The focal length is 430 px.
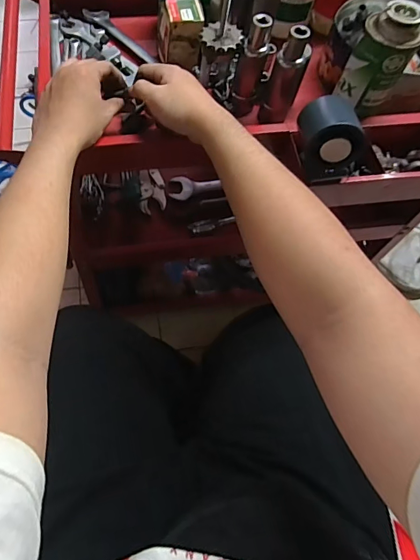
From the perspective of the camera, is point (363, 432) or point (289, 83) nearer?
point (363, 432)

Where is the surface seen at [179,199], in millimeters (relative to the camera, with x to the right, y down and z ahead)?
(-65, -174, 886)

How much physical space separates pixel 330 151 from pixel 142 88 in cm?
22.6

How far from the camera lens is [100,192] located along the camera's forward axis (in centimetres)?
82.7

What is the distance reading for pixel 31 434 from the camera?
260mm

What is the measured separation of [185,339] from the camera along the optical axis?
1217 mm

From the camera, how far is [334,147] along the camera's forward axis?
43.8 centimetres

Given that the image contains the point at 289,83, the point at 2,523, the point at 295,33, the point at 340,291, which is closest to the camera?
the point at 2,523

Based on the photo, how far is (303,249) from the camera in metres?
0.35

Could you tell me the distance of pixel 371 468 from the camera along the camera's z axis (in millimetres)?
302

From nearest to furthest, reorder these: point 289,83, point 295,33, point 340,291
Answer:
point 340,291 → point 295,33 → point 289,83

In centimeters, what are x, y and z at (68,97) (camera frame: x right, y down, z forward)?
(-16.1, -20.7, 44.7)

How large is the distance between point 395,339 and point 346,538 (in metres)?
0.23

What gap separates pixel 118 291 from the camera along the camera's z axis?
1091 millimetres

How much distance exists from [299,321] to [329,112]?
23.5cm

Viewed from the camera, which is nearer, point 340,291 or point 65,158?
point 340,291

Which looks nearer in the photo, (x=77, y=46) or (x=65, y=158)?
(x=65, y=158)

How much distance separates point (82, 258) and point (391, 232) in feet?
2.07

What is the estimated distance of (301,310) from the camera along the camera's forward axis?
1.170 feet

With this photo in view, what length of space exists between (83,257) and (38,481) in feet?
1.98

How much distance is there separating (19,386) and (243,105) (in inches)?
19.55

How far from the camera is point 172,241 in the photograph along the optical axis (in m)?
0.86

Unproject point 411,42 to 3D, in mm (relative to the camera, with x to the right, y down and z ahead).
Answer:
(226, -270, 478)
